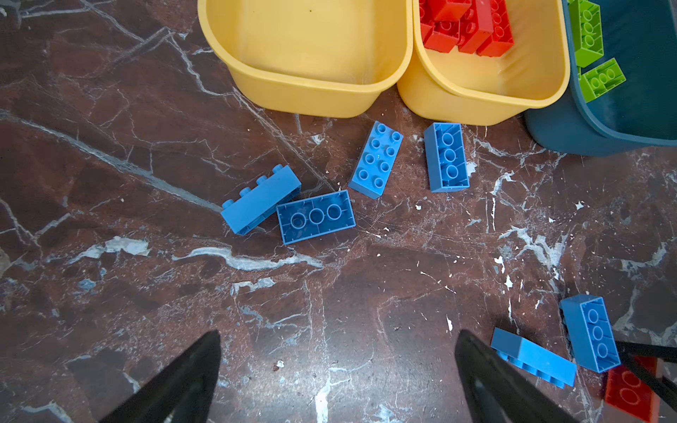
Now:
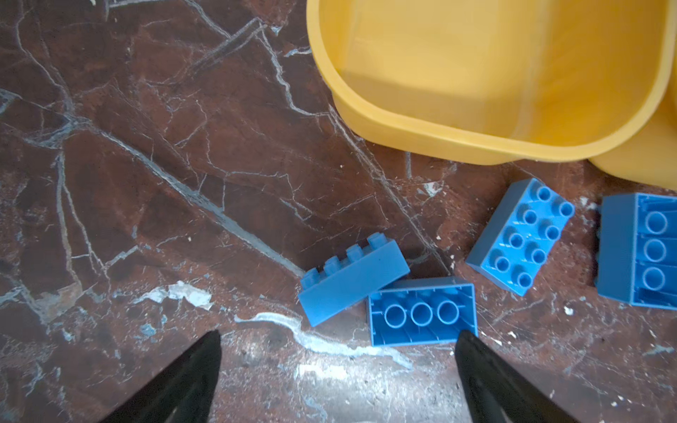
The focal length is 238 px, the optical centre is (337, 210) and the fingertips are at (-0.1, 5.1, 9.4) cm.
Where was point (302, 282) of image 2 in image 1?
[225, 214]
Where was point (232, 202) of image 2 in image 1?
[160, 166]
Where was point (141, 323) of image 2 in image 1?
[80, 279]
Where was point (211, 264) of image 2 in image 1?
[145, 217]
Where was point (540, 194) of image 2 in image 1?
[379, 129]
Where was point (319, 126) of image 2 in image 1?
[227, 102]
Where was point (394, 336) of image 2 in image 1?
[299, 234]
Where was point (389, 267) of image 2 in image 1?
[285, 182]
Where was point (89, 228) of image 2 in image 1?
[13, 205]
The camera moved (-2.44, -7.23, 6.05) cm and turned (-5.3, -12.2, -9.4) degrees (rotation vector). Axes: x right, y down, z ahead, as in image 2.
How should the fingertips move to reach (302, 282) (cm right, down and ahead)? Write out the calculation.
In image 1: (225, 214)
Lens distortion: small
Corrected for the turn = (225, 214) rotated by (5.3, 12.2, 9.4) degrees = (284, 179)
Parallax in y = 179 - 282 = -103 px
Pixels from centre = 179 - 210 = -31 px
Depth = (focal length × move down - pixels from centre × move ahead) / parallax = (238 × (-7.23) - (-31) × 6.05) / (-103) = (-1720.74 - (-187.55)) / (-103) = -1533.19 / (-103) = 14.9 cm
Right of the camera ≈ -2.2 cm
Down from the camera ≈ 4.3 cm
From the fingertips = (right, down, depth) - fingertips = (-2.2, 4.3, 14.9) - (-0.1, 5.1, 9.4) = (-2.1, -0.8, 5.5) cm
Would the fingertips close on that exact spot? no
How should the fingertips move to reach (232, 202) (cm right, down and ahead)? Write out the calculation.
In image 1: (160, 166)
Lens distortion: small
Corrected for the turn = (160, 166) rotated by (5.3, 12.2, 9.4) degrees = (235, 127)
Parallax in y = 127 - 202 = -75 px
Pixels from centre = 127 - 210 = -83 px
Depth = (focal length × move down - pixels from centre × move ahead) / parallax = (238 × (-7.23) - (-83) × 6.05) / (-75) = (-1720.74 - (-502.15)) / (-75) = -1218.59 / (-75) = 16.2 cm
Right of the camera = (x - centre x) × depth / focal length = (232 - 337) × 16.2 / 238 = -7.1 cm
Down from the camera = (y - centre y) × depth / focal length = (202 - 210) × 16.2 / 238 = -0.5 cm
From the fingertips = (right, down, depth) - fingertips = (-7.1, -0.5, 16.2) - (-0.1, 5.1, 9.4) = (-7.0, -5.6, 6.8) cm
Would the fingertips close on that exact spot? no
